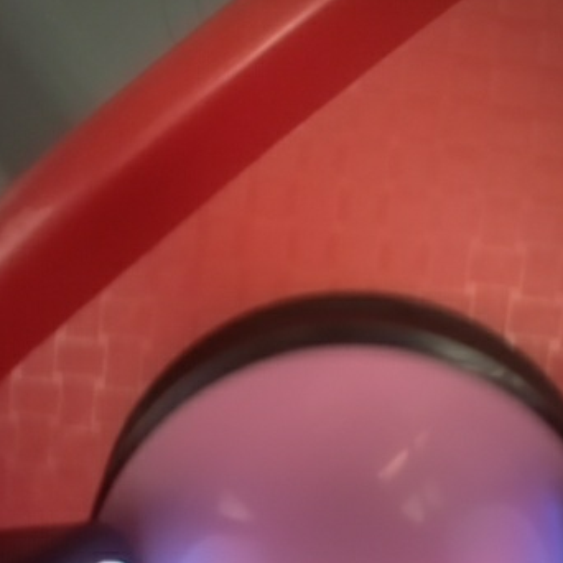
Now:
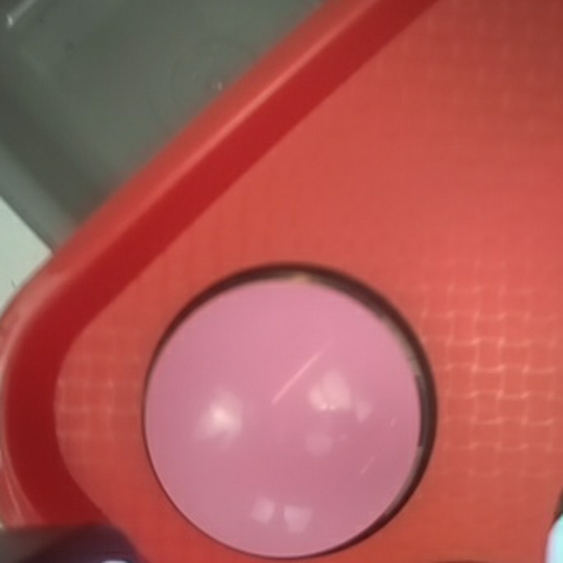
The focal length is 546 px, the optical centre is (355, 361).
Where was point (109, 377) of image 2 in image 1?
[54, 450]
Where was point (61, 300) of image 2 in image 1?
out of view
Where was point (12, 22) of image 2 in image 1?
out of view
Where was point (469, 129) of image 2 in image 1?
out of view
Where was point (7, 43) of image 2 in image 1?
out of view
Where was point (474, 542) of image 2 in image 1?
out of view
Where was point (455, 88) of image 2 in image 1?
out of view
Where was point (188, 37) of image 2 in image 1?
out of view
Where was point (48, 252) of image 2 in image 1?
out of view
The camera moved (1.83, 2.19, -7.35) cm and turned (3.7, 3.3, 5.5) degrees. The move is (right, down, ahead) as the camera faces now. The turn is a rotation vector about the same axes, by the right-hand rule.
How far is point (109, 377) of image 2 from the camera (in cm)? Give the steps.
In image 1: (54, 450)
Lens distortion: too large to triangulate
Estimated depth ≈ 16.3 cm
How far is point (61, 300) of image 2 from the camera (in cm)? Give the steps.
In image 1: out of view, so can't triangulate
Estimated depth ≈ 15.0 cm
